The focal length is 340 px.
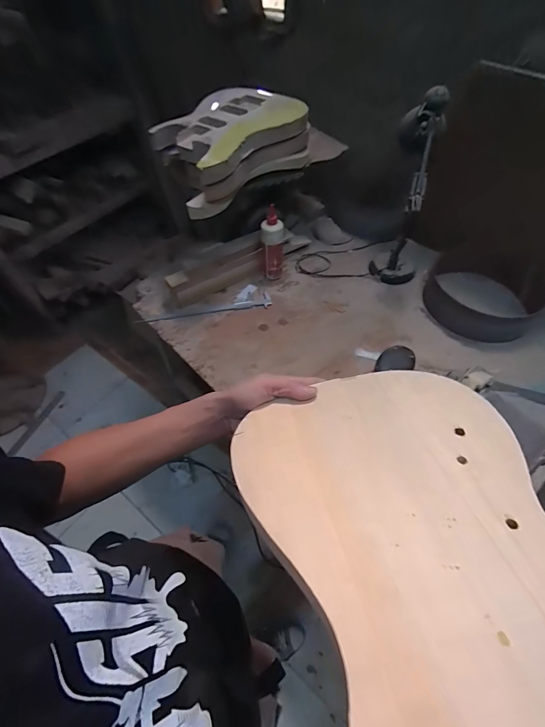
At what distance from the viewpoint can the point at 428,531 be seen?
0.961ft

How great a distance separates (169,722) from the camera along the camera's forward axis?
25.3cm

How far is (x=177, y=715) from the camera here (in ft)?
0.863

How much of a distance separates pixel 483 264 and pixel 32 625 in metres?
1.273

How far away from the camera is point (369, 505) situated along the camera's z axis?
1.040ft

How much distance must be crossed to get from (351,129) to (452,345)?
945mm

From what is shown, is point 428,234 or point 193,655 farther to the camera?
point 428,234

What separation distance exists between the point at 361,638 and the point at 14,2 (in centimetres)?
183.5

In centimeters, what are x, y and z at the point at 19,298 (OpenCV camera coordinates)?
(-125.5, -31.9, 162.4)

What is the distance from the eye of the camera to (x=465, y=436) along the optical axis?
1.201 ft

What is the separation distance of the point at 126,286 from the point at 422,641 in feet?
5.346

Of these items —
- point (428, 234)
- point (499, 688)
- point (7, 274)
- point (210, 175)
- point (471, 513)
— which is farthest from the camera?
point (7, 274)

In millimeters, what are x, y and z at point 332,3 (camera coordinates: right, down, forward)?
(180, -1098, 1046)

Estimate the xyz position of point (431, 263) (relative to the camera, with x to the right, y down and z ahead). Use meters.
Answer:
(0.508, -0.318, 1.106)

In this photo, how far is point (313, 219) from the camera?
133.5 centimetres

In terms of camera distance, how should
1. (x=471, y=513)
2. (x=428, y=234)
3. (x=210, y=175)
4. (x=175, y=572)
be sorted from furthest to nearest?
(x=428, y=234) > (x=210, y=175) > (x=175, y=572) > (x=471, y=513)

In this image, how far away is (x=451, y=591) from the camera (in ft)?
0.850

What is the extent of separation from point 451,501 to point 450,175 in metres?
0.971

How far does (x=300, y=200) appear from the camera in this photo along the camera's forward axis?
134.1 centimetres

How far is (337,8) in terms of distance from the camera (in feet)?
3.494

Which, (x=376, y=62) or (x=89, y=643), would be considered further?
(x=376, y=62)

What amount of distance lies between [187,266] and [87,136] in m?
1.034
